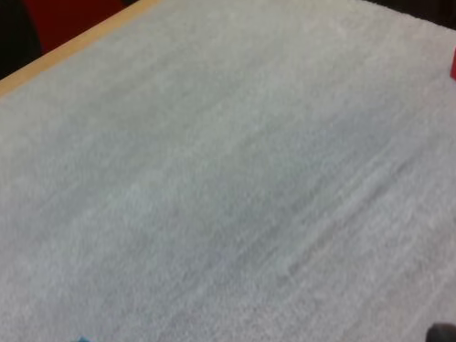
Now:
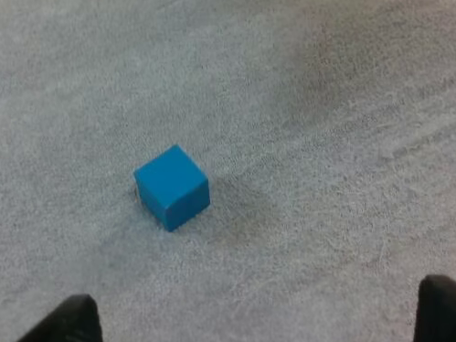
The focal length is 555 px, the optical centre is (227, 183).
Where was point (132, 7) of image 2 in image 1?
[10, 212]
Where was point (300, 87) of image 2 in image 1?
[188, 236]
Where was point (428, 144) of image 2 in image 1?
[316, 251]
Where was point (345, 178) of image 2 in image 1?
[255, 311]
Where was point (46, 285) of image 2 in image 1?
out of view
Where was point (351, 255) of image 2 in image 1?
out of view
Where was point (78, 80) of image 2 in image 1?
out of view
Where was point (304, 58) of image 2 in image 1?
[184, 207]
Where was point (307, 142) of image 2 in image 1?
[209, 287]
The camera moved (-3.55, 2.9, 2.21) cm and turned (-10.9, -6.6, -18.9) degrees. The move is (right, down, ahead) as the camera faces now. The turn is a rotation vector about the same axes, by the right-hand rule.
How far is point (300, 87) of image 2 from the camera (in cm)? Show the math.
Same point in image 1: (188, 236)
Lens distortion: small
Without the rotation = (188, 236) rotated by (10.9, 6.6, 18.9) degrees = (253, 127)
Shift in x = 253 - 300 = -47 px
Pixels from centre = 253 - 227 = 26 px
Depth = (focal length * move right - pixels from centre * move ahead) / shift = (555 * (-3.55) - 26 * 2.21) / (-47) = (-1970.25 - 57.46) / (-47) = -2027.71 / (-47) = 43.1 cm
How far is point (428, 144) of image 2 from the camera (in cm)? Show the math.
Same point in image 1: (316, 251)
Lens distortion: small
Without the rotation = (316, 251) rotated by (10.9, 6.6, 18.9) degrees = (371, 183)
Shift in x = 371 - 428 = -57 px
Pixels from centre = 371 - 227 = 144 px
Depth = (focal length * move right - pixels from centre * move ahead) / shift = (555 * (-3.55) - 144 * 2.21) / (-57) = (-1970.25 - 318.24) / (-57) = -2288.49 / (-57) = 40.1 cm
